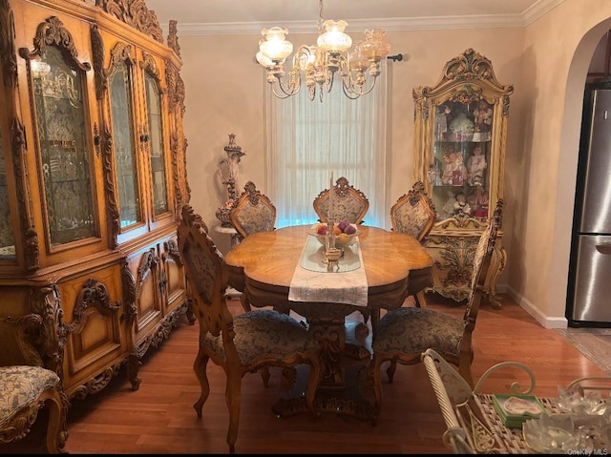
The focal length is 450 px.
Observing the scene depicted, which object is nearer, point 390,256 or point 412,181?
point 390,256

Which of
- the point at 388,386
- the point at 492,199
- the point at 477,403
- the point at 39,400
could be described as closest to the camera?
the point at 477,403

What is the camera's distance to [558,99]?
134 inches

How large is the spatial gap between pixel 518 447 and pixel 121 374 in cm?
239

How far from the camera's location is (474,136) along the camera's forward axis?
3984 mm

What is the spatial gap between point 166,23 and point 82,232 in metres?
2.65

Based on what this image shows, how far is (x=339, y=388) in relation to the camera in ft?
8.21

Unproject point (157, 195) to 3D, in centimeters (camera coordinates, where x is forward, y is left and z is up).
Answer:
(319, 106, 24)

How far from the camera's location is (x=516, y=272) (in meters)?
4.20

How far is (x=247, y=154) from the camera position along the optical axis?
175 inches

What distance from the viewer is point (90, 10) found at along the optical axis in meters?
2.32

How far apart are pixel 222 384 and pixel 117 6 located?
2.31m

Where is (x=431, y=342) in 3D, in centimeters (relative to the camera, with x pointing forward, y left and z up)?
(221, -62, -56)

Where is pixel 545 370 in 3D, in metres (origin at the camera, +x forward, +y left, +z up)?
(2.85, -1.53, -0.91)

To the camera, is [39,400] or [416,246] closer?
[39,400]

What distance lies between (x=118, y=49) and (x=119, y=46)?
2 cm

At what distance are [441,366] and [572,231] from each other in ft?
8.40

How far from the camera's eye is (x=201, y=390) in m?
2.38

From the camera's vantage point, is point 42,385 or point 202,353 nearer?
point 42,385

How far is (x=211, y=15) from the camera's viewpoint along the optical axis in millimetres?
3961

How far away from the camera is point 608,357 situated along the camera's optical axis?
9.95 ft

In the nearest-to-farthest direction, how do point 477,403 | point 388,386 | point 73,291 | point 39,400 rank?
1. point 477,403
2. point 39,400
3. point 73,291
4. point 388,386

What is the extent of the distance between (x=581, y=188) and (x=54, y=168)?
359 centimetres
